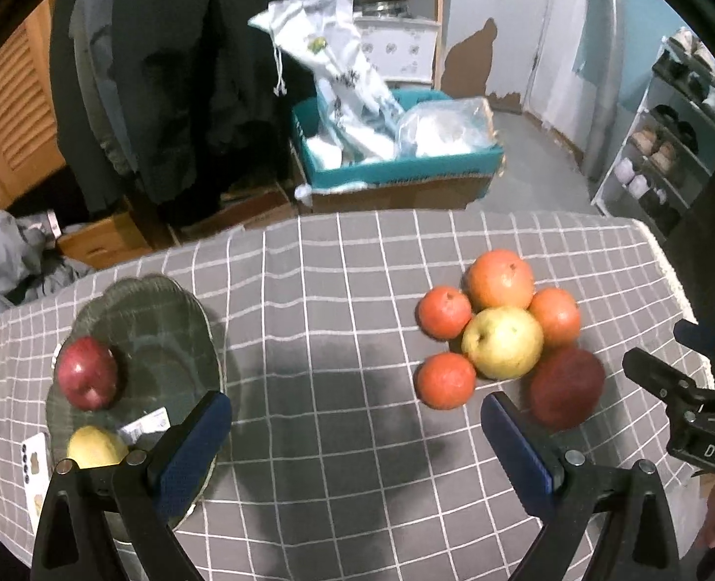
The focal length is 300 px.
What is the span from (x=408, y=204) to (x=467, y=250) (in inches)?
9.11

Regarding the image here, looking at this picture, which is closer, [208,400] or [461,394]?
[208,400]

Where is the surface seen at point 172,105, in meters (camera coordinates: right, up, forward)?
(-0.291, 0.299, 0.347)

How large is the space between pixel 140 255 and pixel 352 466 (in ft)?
2.687

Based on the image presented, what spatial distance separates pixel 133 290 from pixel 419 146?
1.545 ft

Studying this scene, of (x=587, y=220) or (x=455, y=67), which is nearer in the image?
(x=587, y=220)

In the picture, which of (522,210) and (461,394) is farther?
(522,210)

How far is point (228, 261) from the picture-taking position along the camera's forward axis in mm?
286

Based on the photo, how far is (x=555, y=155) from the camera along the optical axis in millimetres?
1185

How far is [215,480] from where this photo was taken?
0.183 meters

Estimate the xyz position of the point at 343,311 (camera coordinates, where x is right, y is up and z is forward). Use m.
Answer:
(-0.012, -0.018, 0.261)

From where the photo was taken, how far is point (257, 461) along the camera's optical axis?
0.598 feet

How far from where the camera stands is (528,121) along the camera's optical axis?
1.391m

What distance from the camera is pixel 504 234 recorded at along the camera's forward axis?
314mm

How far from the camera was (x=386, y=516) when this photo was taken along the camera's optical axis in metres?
0.171

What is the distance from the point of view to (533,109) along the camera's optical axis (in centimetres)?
135.3

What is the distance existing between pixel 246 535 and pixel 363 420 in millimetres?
133

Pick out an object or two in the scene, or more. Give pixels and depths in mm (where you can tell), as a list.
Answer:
- yellow-green apple (503, 343): 197 mm
- small yellow fruit (97, 449)
- dark red apple (88, 380)
- dark green scalloped glass plate (160, 308)
- white paper label (143, 424): 209 mm
- dark red fruit (567, 387): 187 mm
